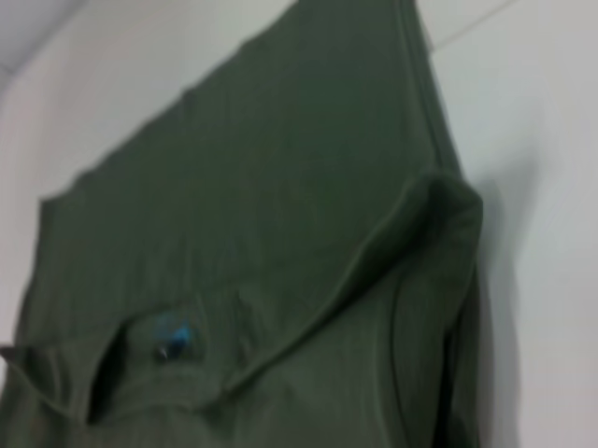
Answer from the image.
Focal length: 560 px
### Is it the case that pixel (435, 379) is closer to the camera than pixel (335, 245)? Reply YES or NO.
YES

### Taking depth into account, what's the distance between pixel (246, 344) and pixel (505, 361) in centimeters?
Around 16.8 centimeters

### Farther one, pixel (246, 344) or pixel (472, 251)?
Pixel (246, 344)

